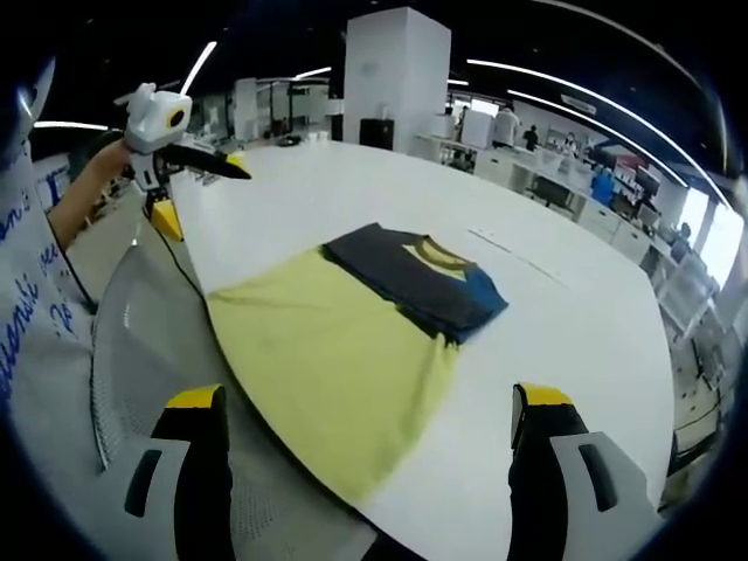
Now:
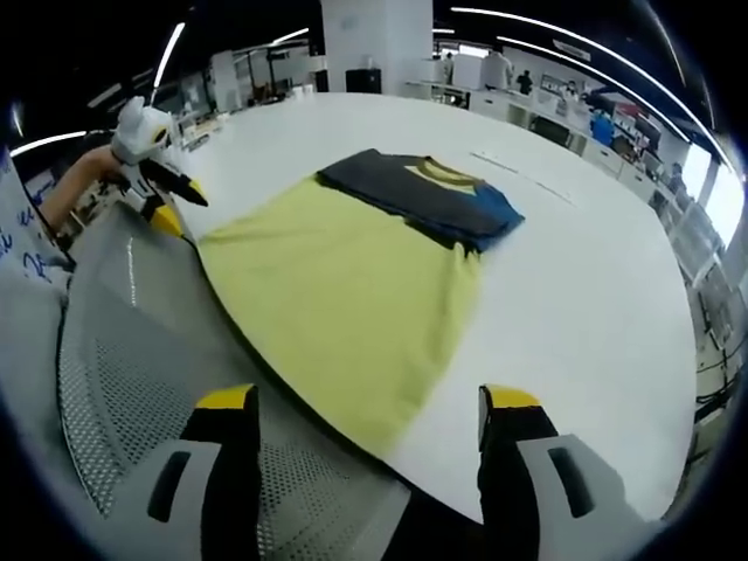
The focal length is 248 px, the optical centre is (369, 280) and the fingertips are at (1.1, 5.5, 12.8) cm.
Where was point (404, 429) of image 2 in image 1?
[376, 487]
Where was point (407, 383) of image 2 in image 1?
[381, 453]
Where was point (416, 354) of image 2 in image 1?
[391, 432]
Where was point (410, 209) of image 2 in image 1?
[402, 296]
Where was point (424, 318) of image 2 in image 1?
[400, 405]
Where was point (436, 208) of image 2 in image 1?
[426, 296]
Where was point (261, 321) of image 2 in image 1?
[263, 388]
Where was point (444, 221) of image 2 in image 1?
[431, 311]
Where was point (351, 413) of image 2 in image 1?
[334, 472]
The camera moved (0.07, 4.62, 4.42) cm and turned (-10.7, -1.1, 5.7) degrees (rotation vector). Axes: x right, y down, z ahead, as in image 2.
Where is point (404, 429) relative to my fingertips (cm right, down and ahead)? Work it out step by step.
Same point in image 1: (376, 487)
Lens distortion: too large to triangulate
Depth ~ 16.2 cm
Right of the camera ~ 2.6 cm
Down from the camera ~ 11.2 cm
Offset = (right, down, depth) - fingertips = (2.6, 11.2, 16.2) - (1.1, 5.5, 12.8) = (1.5, 5.7, 3.4) cm
Between the fingers? no
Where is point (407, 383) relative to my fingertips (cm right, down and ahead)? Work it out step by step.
Same point in image 1: (381, 453)
Lens distortion: too large to triangulate
Depth ~ 18.3 cm
Right of the camera ~ 3.0 cm
Down from the camera ~ 8.2 cm
Offset = (right, down, depth) - fingertips = (3.0, 8.2, 18.3) - (1.1, 5.5, 12.8) = (1.9, 2.7, 5.5) cm
Between the fingers? no
